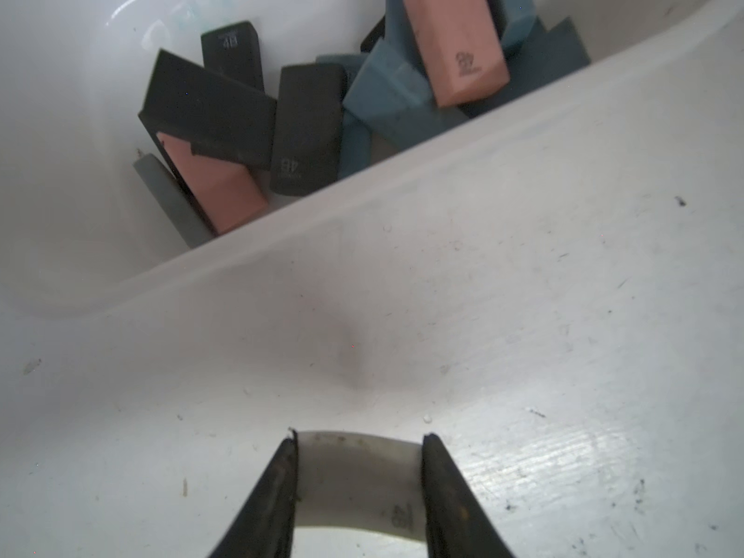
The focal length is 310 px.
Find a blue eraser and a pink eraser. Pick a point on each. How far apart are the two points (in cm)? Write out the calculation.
Blue eraser: at (551, 55), depth: about 10.3 cm
Pink eraser: at (458, 41), depth: about 9.6 cm
Offset in the image plane: about 3.3 cm
Depth offset = 10.3 - 9.6 = 0.7 cm
Total distance = sqrt(offset in the image plane^2 + depth offset^2) = sqrt(3.3^2 + 0.7^2) = 3.4 cm
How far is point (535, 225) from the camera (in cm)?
13.1
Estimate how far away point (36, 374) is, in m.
0.171
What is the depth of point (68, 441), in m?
0.166
